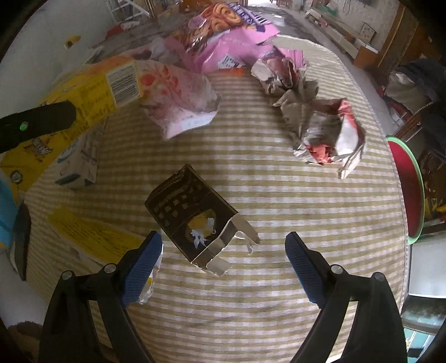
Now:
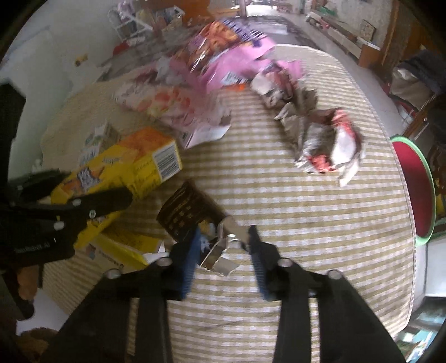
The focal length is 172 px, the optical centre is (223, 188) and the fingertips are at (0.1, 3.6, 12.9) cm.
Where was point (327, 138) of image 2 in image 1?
[331, 128]
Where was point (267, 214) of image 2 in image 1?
[263, 204]
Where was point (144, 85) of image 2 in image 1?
[137, 62]
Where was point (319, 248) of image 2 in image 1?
[315, 242]
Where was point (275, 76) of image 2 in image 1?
[276, 63]
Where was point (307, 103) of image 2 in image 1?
[306, 92]
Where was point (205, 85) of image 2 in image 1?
[201, 66]
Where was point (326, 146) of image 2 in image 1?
[329, 135]
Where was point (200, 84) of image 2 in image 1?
[196, 64]
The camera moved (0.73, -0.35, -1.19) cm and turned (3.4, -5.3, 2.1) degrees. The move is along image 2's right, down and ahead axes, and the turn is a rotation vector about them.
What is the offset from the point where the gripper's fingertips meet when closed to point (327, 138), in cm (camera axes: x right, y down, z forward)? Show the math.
In image 1: (331, 128)
Lens distortion: too large to triangulate
Depth ≈ 11.0 cm
Right of the camera ≈ 8.0 cm
Down from the camera ≈ -3.8 cm
Offset = (right, down, depth) − fingertips = (8.0, -3.8, 11.0) − (0.1, 3.6, 12.9) = (7.9, -7.4, -1.9) cm
Between the fingers? no
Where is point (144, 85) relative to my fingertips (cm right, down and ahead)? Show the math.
In image 1: (137, 62)
Lens distortion: too large to triangulate
Depth ≈ 18.4 cm
Right of the camera ≈ -10.7 cm
Down from the camera ≈ -13.9 cm
Offset = (right, down, depth) − fingertips = (-10.7, -13.9, 18.4) − (0.1, 3.6, 12.9) = (-10.8, -17.5, 5.5) cm
Between the fingers? no
